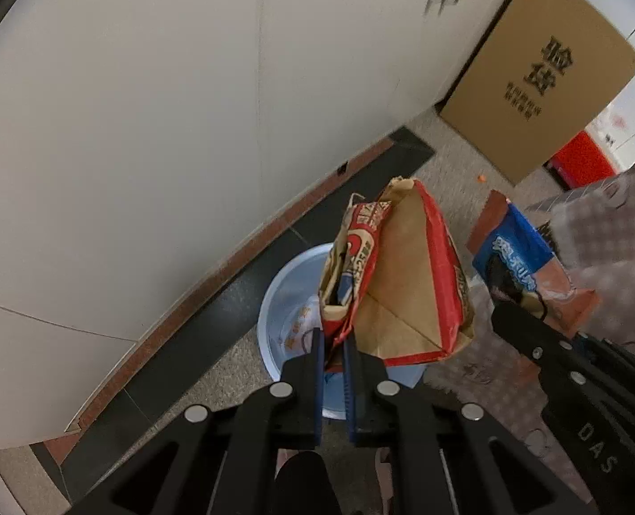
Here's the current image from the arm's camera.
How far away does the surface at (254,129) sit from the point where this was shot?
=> 32.5 centimeters, roughly.
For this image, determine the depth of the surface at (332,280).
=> The depth is 12.3 centimeters.
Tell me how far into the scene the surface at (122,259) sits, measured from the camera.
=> Roughly 29.0 centimeters from the viewpoint.
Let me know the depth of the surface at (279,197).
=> The depth is 55.5 centimeters.
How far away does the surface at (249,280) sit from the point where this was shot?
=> I'd estimate 63.1 centimeters.
